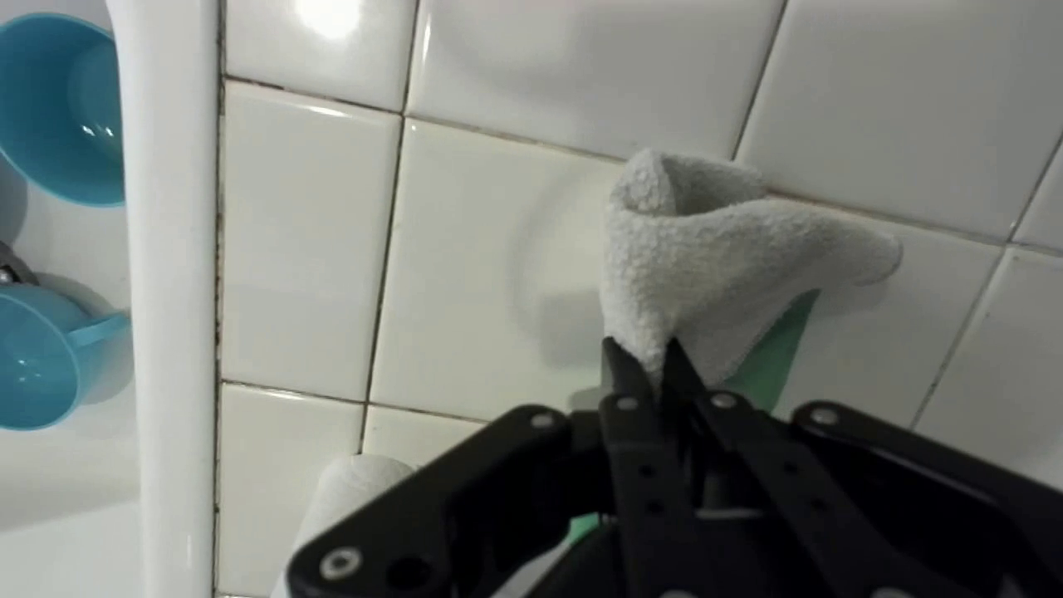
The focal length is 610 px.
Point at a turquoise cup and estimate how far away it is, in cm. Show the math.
Location: (53, 339)
Edges: (64, 296), (64, 417)
Size in the image = 417 - 296 = 121 px
Physical size ≈ 8.5 cm
Depth = focal length × physical size / size in the image = 610 × 8.5 / 121 = 42.9 cm
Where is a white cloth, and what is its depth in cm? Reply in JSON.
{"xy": [717, 250], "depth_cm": 15.7}
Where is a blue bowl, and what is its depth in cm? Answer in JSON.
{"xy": [61, 106], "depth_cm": 34.4}
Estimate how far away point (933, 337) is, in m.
0.237
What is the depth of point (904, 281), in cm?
22.7
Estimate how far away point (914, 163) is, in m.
0.211
